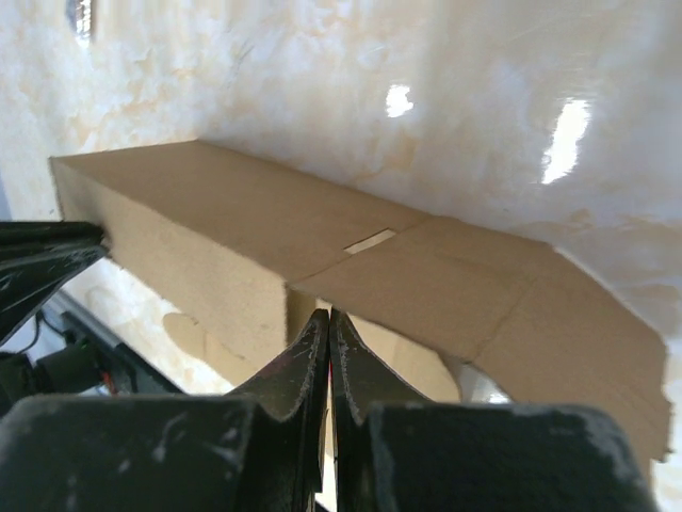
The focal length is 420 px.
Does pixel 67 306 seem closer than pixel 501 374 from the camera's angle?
No

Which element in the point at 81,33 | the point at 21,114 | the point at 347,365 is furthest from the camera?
the point at 21,114

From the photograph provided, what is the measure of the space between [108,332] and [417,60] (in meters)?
0.516

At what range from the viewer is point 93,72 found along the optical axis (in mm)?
344

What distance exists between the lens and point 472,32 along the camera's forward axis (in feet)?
0.508

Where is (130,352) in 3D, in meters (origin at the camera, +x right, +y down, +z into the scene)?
(-0.251, 0.111, 0.495)

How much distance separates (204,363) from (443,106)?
12.16 inches

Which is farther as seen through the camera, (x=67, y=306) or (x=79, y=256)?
(x=67, y=306)

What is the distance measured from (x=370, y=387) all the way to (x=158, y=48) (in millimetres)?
289

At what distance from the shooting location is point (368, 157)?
0.200 metres

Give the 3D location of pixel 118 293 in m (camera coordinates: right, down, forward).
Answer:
(-0.246, 0.038, 0.459)

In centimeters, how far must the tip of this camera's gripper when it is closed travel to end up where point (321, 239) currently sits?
2.8

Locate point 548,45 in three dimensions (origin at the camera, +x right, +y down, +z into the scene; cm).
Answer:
(7.1, -7.3, 14.1)

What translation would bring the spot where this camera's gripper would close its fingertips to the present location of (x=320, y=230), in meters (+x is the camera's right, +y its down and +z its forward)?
(-0.004, -0.031, 0.011)

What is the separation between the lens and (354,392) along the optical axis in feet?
0.256

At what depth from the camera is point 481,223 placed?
0.575 ft

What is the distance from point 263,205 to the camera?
0.178 m

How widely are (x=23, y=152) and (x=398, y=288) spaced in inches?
22.95

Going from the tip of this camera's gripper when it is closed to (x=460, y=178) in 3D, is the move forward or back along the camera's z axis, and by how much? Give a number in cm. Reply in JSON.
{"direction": "forward", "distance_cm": 2.6}

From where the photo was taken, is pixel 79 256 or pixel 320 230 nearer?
pixel 320 230

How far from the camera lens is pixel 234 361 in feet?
1.105

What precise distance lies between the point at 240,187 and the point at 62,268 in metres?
0.096

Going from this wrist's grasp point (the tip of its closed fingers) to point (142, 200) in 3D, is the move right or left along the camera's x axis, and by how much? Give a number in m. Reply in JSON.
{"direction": "left", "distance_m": 0.079}

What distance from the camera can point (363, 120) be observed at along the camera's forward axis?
196 millimetres

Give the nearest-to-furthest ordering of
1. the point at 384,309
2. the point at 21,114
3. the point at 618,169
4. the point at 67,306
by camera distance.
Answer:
the point at 384,309 < the point at 618,169 < the point at 21,114 < the point at 67,306

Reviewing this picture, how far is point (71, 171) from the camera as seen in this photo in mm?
202

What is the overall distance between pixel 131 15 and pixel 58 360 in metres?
0.425
